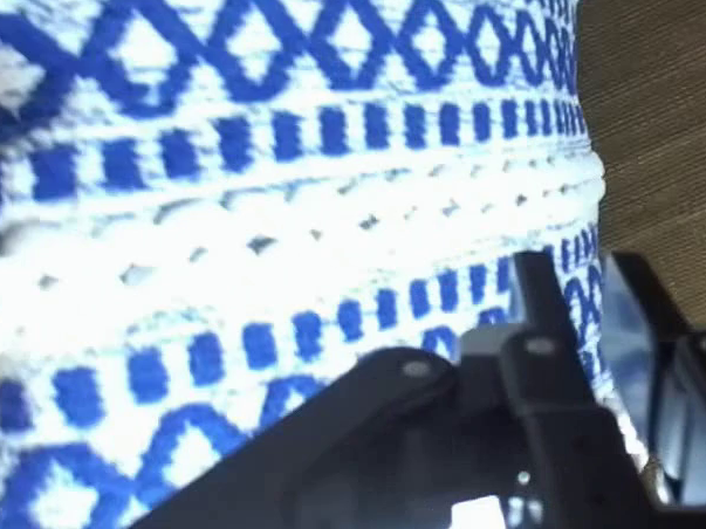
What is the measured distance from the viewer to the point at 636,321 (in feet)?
0.471

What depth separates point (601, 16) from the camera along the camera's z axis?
581 millimetres

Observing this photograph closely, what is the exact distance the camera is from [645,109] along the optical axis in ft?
1.919

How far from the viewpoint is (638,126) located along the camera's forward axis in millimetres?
588

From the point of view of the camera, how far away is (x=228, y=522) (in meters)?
0.093

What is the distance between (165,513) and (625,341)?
9.0cm

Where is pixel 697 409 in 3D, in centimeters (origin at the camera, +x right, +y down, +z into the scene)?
(4.7, 2.0, 11.6)

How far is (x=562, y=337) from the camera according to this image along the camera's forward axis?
0.428ft

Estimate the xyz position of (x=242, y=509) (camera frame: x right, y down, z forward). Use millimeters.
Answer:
(-12, 26, 95)

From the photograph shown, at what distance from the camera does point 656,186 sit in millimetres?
593

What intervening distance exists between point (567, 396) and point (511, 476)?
0.016 meters

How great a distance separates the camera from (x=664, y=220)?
0.597m

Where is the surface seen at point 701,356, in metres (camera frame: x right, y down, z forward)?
(0.051, 0.013, 0.122)

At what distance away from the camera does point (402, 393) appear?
0.115 m
